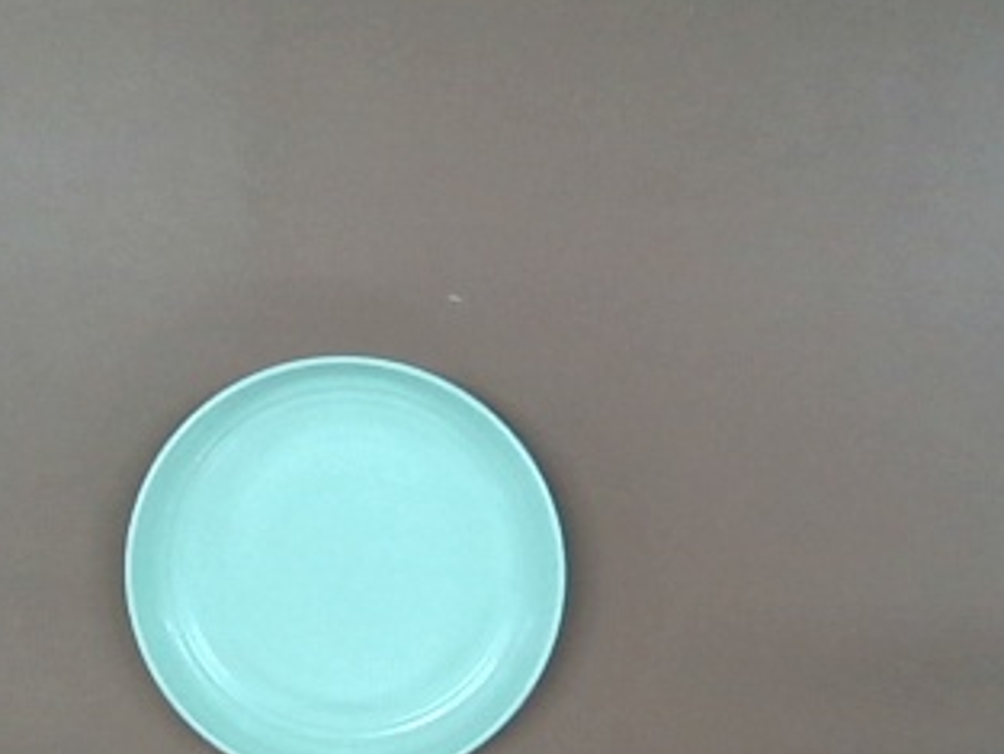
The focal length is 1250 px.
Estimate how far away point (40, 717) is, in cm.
59.8
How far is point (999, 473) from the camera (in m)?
0.575
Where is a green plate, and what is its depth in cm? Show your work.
Pixel: (341, 575)
Edges: (126, 574), (566, 574)
Apparent span = 566 − 126 = 440 px
True span ≈ 19.9 cm
Distance from the camera = focal length × true span ÷ apparent span = 1250 × 19.9 ÷ 440 = 56.5 cm
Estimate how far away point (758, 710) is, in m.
0.591
